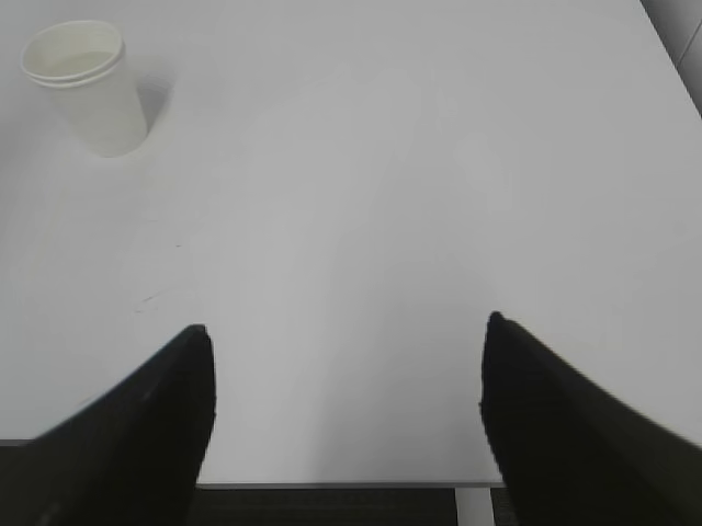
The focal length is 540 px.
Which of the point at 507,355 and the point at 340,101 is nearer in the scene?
the point at 507,355

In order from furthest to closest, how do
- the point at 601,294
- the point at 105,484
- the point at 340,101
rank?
the point at 340,101
the point at 601,294
the point at 105,484

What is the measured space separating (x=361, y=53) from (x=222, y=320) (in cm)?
29.8

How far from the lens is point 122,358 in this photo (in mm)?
349

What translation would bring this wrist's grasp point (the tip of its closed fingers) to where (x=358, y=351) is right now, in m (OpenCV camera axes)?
(0.004, 0.045, 0.228)

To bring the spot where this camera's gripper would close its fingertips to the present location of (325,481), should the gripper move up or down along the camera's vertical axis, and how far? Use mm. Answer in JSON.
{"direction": "down", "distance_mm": 109}

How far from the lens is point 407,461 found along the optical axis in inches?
12.24

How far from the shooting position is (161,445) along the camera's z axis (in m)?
0.090

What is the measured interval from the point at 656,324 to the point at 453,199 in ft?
0.529

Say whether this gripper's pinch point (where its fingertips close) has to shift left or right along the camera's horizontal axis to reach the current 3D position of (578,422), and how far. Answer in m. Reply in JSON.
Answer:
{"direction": "right", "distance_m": 0.034}

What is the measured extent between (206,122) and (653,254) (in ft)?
1.211

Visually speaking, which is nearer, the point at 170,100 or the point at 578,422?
the point at 578,422

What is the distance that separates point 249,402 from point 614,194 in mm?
309

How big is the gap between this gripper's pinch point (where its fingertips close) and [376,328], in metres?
0.239

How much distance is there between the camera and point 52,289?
37.9 centimetres

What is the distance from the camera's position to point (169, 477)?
0.307ft

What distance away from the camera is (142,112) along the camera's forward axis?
445mm

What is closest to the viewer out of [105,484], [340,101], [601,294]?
[105,484]

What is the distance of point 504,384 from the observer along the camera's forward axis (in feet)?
0.349

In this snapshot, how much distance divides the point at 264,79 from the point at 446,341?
29.8 centimetres

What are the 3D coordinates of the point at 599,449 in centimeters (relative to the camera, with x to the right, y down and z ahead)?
(3.2, 2.7, 7.2)

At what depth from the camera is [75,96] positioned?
0.380 m

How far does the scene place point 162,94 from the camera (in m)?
0.491

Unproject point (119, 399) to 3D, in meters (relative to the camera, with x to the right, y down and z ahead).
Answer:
(-0.037, 0.025, 0.086)

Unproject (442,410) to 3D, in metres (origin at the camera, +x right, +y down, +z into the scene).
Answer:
(0.054, 0.101, 0.327)

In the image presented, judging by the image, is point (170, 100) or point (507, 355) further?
point (170, 100)

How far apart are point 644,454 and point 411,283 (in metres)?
0.306
